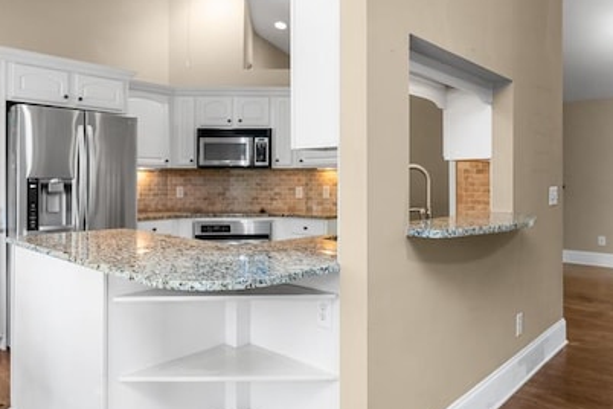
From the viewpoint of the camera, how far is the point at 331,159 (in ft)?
16.8

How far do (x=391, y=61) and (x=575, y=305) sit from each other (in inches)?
160

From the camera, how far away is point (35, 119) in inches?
141

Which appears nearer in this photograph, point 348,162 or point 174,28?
point 348,162

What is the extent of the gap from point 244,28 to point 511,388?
4.40 metres

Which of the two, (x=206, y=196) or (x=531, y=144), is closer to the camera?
(x=531, y=144)

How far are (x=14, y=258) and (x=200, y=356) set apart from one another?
1163 mm

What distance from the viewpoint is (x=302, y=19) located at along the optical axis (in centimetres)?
210

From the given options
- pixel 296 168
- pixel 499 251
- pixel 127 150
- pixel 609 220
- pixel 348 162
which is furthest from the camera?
pixel 609 220

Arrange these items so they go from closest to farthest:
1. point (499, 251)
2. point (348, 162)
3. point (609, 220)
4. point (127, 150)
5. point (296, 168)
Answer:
point (348, 162) → point (499, 251) → point (127, 150) → point (296, 168) → point (609, 220)

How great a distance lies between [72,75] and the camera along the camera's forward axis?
3994 millimetres

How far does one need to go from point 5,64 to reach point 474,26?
10.5 ft

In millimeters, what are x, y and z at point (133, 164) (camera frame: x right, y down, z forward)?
(-1473, -346, 4251)

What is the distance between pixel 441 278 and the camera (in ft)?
7.49

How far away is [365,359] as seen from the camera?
1.84 metres

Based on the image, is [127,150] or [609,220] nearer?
[127,150]

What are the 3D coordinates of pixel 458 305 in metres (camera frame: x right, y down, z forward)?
(0.71, 0.47, 2.41)

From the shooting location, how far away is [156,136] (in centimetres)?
489

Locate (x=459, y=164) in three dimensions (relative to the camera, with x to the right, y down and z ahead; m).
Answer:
(1.35, -0.36, 4.51)

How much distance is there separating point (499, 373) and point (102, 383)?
203 centimetres

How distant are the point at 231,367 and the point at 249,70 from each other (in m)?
4.11

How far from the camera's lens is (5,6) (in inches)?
165

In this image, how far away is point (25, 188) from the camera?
3563 mm
